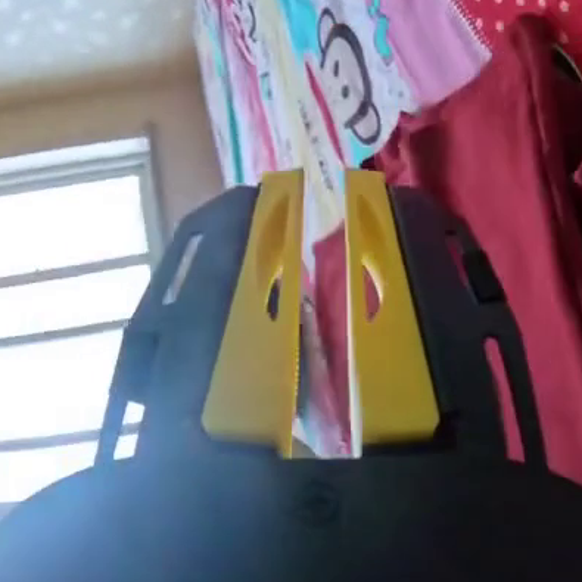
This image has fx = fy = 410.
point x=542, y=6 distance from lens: 19.1 centimeters
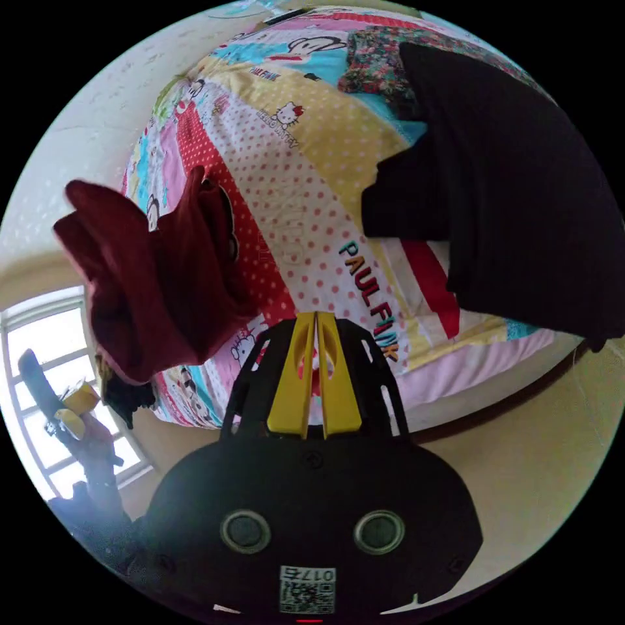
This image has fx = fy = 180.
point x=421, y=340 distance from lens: 17.2 centimeters
